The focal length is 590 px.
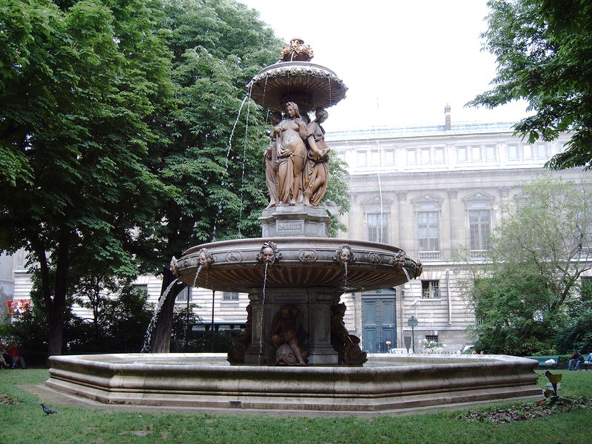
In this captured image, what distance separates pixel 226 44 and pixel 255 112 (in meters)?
4.83

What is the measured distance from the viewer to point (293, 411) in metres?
7.95

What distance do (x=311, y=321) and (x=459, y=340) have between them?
1586 inches

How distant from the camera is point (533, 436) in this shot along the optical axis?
664cm

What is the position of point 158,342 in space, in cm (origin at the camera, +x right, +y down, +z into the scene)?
(-538, 474, 2317)

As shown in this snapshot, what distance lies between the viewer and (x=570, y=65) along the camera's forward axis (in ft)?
37.4

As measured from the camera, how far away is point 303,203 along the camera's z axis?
37.2 ft

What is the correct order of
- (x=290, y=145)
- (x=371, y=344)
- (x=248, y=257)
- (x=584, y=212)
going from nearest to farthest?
(x=248, y=257)
(x=290, y=145)
(x=584, y=212)
(x=371, y=344)

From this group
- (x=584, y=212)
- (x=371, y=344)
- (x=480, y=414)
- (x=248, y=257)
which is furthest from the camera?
(x=371, y=344)

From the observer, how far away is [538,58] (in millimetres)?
19703

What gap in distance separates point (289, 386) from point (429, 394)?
6.89 ft

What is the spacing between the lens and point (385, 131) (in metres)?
53.7

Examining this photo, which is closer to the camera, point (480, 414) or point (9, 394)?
point (480, 414)

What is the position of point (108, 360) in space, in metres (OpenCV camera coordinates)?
(-4.24, 3.13, 13.36)

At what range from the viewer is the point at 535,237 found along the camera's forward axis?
106 ft

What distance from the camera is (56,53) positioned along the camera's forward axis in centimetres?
1505

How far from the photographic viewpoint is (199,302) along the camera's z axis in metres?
47.8

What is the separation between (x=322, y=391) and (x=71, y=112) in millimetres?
13468

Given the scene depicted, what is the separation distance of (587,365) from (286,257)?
17574mm

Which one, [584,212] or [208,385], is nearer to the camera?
[208,385]

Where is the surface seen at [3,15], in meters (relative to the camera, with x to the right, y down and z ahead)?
(-6.00, -4.24, 12.13)

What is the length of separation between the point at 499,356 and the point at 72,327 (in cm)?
2041
